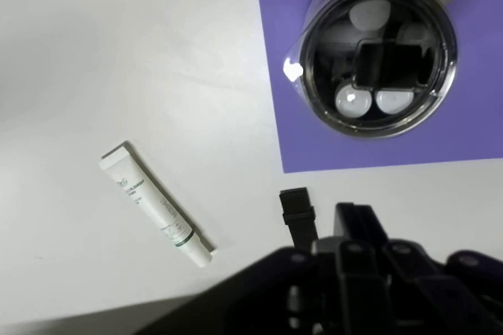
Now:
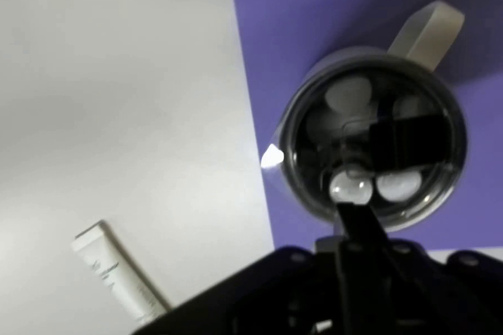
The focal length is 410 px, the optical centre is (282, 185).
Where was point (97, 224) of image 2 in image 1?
[122, 145]
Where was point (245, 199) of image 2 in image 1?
[257, 120]
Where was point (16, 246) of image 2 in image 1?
[47, 166]
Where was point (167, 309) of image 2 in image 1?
[187, 219]
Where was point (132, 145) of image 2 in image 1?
[152, 71]
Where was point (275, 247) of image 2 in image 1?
[283, 162]
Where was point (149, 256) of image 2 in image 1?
[171, 173]
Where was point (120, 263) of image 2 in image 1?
[145, 180]
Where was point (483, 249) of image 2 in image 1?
[462, 161]
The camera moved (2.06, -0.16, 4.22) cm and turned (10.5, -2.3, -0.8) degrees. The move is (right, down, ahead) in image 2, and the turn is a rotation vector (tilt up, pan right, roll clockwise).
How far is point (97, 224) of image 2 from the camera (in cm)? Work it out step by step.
Match in image 1: (122, 145)
Lens distortion: small
With the camera's turn undone = (122, 145) rotated by (-10.5, 2.3, 0.8) degrees = (141, 218)
Disparity in x = 141 - 97 = 44 px
Pixels from centre = 141 - 282 = -141 px
Depth = (focal length * move right - pixels from centre * move ahead) / disparity = (410 * 2.06 - (-141) * 4.22) / 44 = (844.6 - (-595.02)) / 44 = 1439.62 / 44 = 32.7 cm
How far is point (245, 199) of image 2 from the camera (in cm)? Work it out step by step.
Match in image 1: (257, 120)
Lens distortion: small
With the camera's turn undone = (257, 120) rotated by (-10.5, 2.3, 0.8) degrees = (274, 196)
Disparity in x = 274 - 245 = 29 px
Pixels from centre = 274 - 282 = -8 px
Depth = (focal length * move right - pixels from centre * move ahead) / disparity = (410 * 2.06 - (-8) * 4.22) / 29 = (844.6 - (-33.76)) / 29 = 878.36 / 29 = 30.3 cm
